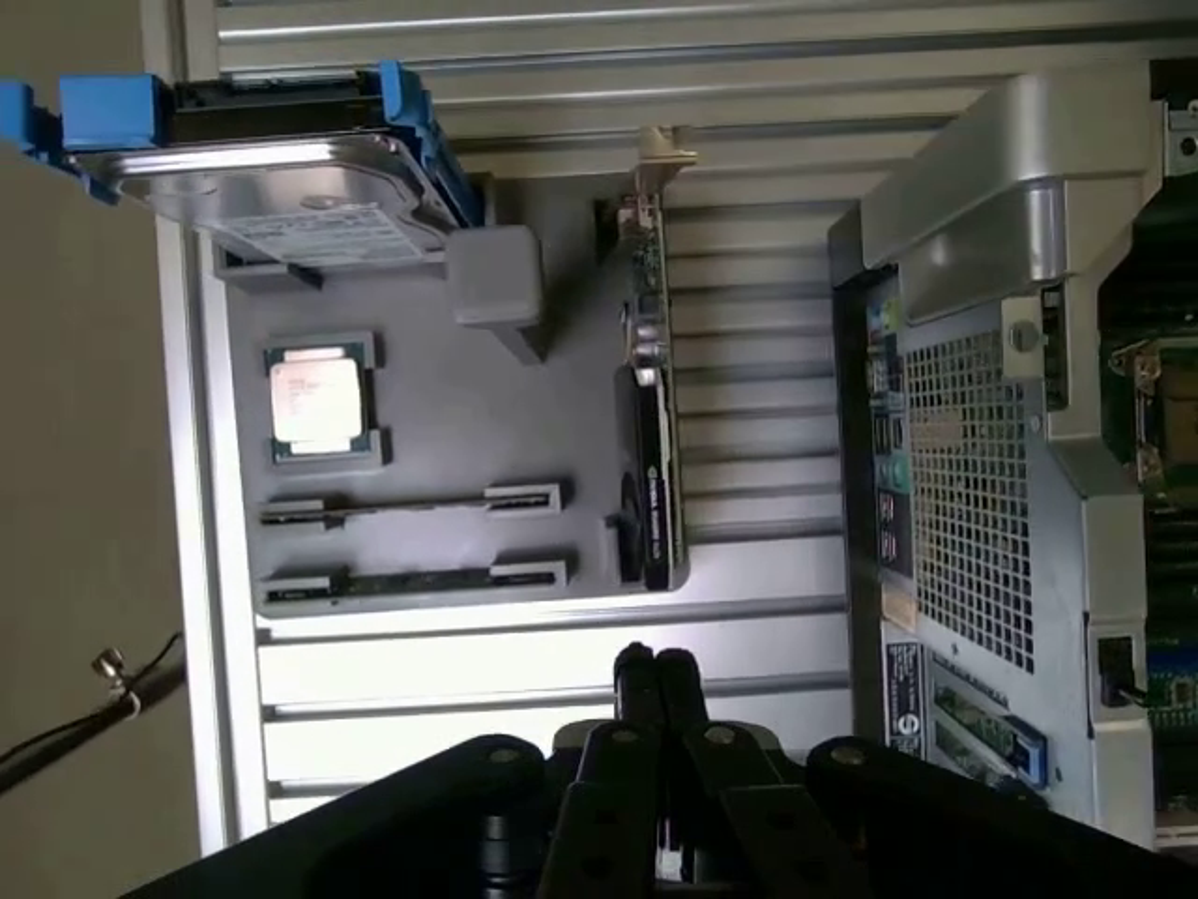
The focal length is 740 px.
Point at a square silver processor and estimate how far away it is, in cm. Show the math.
Location: (319, 416)
Opposite edges: (313, 349), (320, 454)
Span in pixels = sqrt((320 - 313)^2 + (454 - 349)^2) = 105 px
Physical span: about 4.9 cm
Depth = focal length * physical span / span in pixels = 740 * 4.9 / 105 = 34.5 cm
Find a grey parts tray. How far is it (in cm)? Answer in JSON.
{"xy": [476, 420], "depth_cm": 35.8}
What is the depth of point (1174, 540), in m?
0.351
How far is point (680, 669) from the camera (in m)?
0.143
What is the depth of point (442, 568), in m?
0.360
